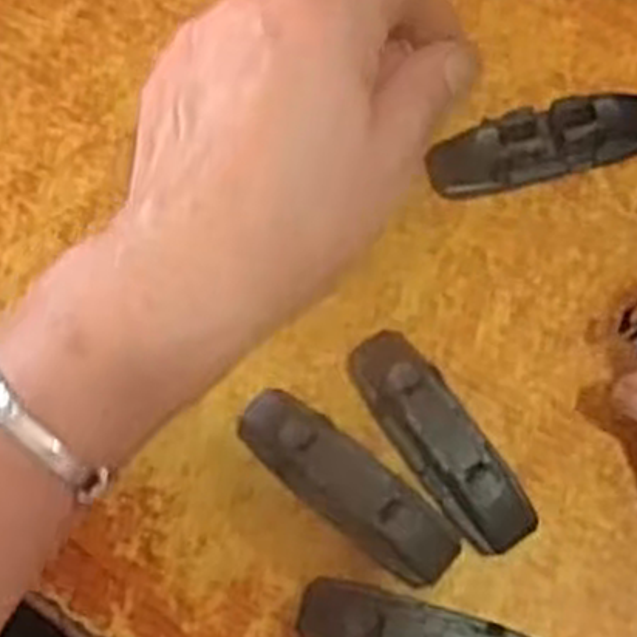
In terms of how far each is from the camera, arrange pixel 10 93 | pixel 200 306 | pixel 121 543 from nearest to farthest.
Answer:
pixel 200 306 < pixel 121 543 < pixel 10 93

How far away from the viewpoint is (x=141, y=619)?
35.9cm

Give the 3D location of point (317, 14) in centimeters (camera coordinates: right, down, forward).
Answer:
(0.0, -8.1, 32.8)

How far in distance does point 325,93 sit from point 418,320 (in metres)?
0.092

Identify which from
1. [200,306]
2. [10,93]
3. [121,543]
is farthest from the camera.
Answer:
[10,93]

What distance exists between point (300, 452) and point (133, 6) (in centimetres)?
17.3

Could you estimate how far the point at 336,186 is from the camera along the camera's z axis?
1.062ft

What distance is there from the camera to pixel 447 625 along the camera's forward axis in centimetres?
33.8

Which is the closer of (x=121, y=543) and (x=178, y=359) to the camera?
(x=178, y=359)

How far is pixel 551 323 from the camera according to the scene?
384 millimetres

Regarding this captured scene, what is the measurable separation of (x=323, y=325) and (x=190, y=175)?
8.1 cm

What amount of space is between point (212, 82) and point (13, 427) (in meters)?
0.105

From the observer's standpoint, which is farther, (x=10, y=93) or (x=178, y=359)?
(x=10, y=93)

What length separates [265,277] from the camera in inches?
12.50

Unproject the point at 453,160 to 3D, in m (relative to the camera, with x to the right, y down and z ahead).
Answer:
(0.043, -0.051, 0.394)

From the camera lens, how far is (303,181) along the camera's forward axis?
0.319m

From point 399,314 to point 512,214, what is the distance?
5.1 centimetres

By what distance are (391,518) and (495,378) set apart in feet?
0.195

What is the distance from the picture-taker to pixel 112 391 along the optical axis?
305 millimetres

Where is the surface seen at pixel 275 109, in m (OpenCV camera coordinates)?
(-0.011, -0.055, 0.321)

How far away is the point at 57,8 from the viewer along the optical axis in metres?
0.428

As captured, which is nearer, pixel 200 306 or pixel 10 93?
pixel 200 306

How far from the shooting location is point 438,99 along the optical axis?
0.364m
